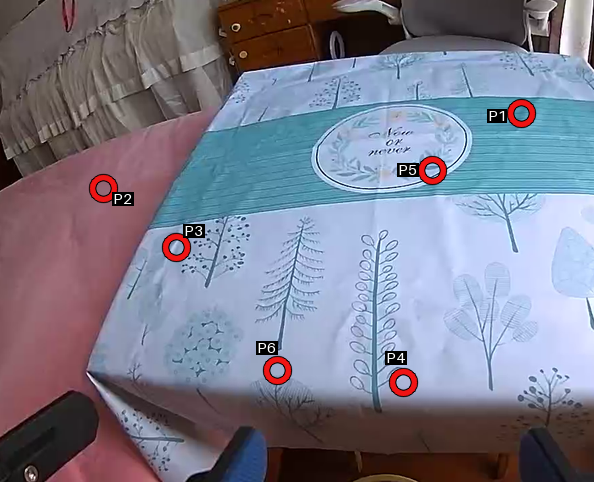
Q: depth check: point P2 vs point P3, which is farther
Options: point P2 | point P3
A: point P2
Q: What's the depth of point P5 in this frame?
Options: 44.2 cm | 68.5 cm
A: 44.2 cm
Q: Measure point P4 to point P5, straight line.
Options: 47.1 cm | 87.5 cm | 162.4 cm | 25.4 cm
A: 25.4 cm
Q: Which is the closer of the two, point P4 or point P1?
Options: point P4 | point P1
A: point P4
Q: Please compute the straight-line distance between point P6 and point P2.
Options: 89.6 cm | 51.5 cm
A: 89.6 cm
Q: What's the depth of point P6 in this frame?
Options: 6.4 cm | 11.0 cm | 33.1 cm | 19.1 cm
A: 33.1 cm
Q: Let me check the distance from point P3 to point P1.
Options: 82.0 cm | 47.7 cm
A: 47.7 cm
